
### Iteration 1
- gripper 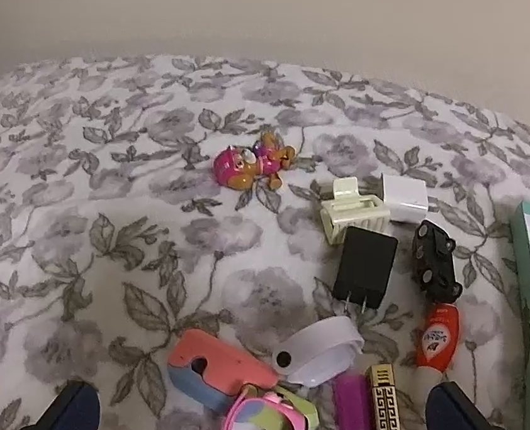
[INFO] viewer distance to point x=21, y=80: 62 centimeters.
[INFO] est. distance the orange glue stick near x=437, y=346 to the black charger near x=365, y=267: 8 centimeters.

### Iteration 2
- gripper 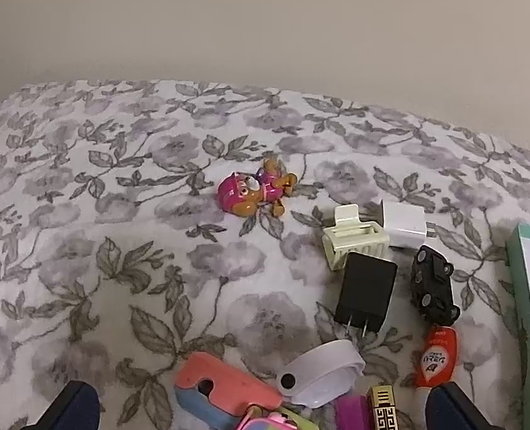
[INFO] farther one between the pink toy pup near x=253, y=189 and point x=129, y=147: Point x=129, y=147.
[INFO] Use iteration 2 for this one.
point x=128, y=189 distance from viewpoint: 41 centimeters.

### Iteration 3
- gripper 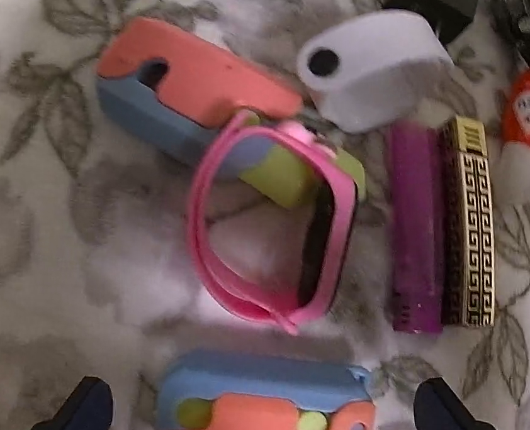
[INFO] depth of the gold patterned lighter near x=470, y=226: 12 centimeters.
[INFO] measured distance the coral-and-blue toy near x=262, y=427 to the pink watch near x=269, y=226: 7 centimeters.
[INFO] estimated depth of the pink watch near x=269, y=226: 13 centimeters.
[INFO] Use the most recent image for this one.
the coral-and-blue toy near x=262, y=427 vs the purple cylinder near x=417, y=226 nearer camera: The coral-and-blue toy.
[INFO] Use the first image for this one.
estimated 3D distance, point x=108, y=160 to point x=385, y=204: 29 centimeters.

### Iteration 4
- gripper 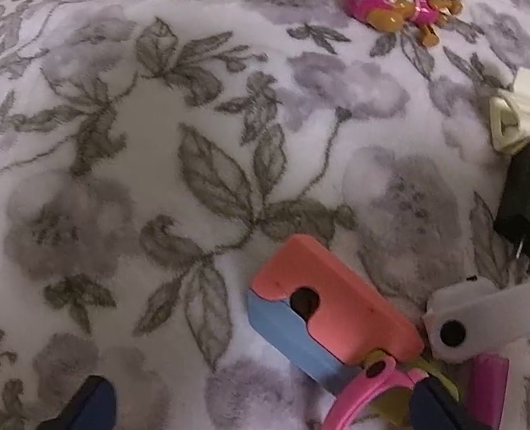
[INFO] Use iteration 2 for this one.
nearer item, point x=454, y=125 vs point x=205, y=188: Point x=205, y=188.
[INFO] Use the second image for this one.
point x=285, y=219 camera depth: 37 centimeters.
